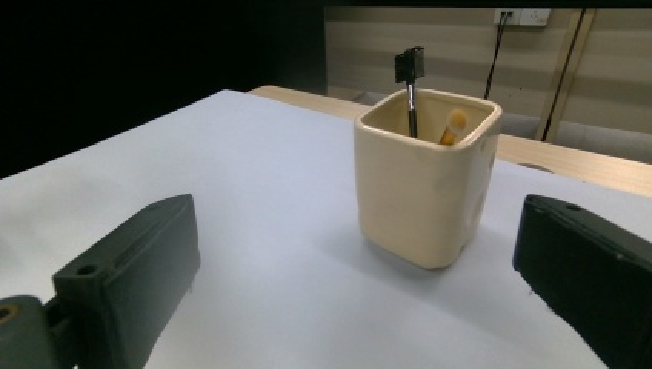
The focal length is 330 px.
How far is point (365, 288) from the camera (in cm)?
24.9
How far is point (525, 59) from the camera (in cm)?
122.4
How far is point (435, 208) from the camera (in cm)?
21.4
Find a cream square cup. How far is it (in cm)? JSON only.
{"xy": [425, 183], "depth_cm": 20.6}
